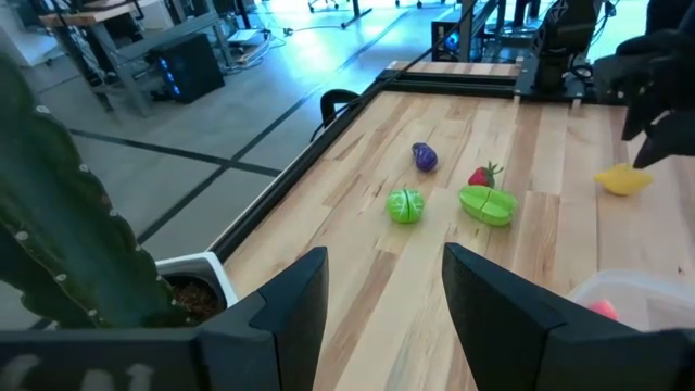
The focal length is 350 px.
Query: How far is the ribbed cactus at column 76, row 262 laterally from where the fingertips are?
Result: Left: 16.0 centimeters
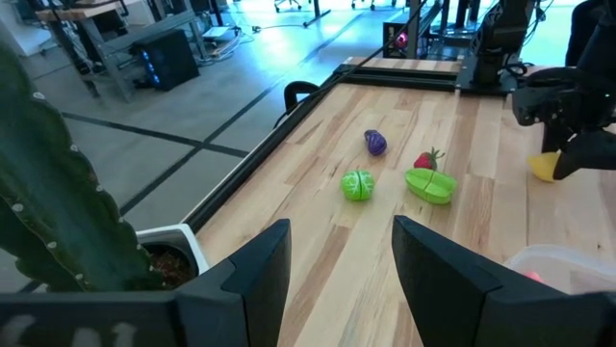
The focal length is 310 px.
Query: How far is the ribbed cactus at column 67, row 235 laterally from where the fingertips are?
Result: Left: 16.1 centimeters
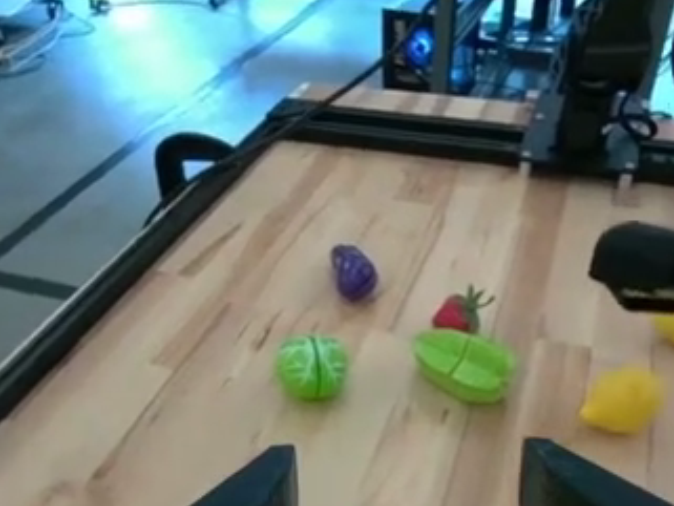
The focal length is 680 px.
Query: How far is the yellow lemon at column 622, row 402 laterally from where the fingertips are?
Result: Right: 17.2 centimeters
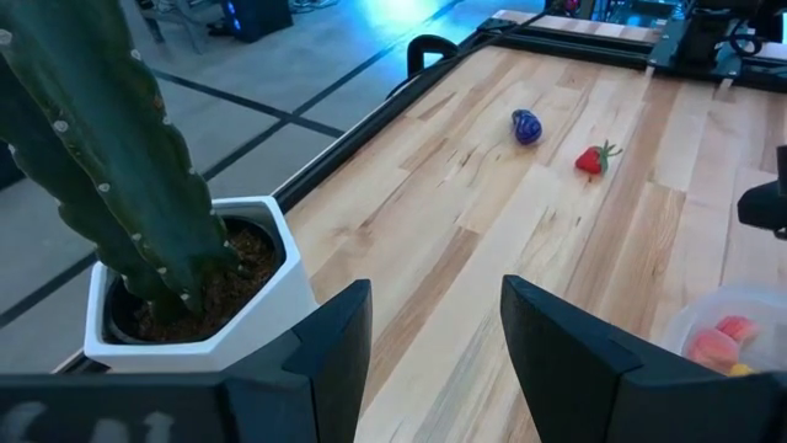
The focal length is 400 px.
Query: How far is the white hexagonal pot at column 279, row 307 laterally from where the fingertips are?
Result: Left: 8.7 centimeters
